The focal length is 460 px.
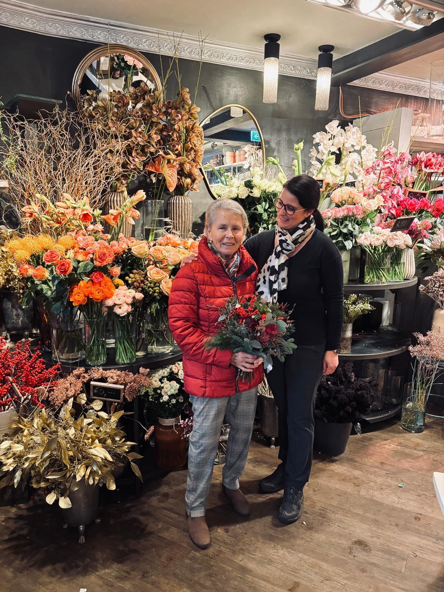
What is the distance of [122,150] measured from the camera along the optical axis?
291 cm

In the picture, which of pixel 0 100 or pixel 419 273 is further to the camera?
pixel 419 273

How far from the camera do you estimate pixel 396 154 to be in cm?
405

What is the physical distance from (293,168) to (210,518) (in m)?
2.29

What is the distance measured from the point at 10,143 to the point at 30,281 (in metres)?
1.21

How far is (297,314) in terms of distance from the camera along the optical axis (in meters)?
2.12

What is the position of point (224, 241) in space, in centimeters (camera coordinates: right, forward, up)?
(1, 191, 23)

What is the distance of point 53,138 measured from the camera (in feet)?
10.0

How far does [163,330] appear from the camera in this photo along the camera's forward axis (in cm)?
247

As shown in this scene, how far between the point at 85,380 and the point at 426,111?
13.7ft

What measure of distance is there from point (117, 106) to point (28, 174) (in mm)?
880

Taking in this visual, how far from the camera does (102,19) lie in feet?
10.8

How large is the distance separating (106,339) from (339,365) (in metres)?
1.64

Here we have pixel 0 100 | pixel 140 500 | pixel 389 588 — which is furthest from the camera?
pixel 0 100

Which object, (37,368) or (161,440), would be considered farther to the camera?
(161,440)

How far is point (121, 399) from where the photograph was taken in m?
2.15

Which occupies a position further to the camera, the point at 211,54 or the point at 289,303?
the point at 211,54

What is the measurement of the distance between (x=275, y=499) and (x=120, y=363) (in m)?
1.09

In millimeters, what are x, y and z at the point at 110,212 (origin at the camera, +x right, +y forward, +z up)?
(-565, 2338, 426)

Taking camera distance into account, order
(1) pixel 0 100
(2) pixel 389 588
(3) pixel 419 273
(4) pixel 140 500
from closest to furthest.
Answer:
(2) pixel 389 588
(4) pixel 140 500
(1) pixel 0 100
(3) pixel 419 273

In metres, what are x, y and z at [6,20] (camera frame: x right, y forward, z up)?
(-1.42, 3.03, 1.81)

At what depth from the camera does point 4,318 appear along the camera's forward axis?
277 centimetres

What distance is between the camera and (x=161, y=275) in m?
2.22
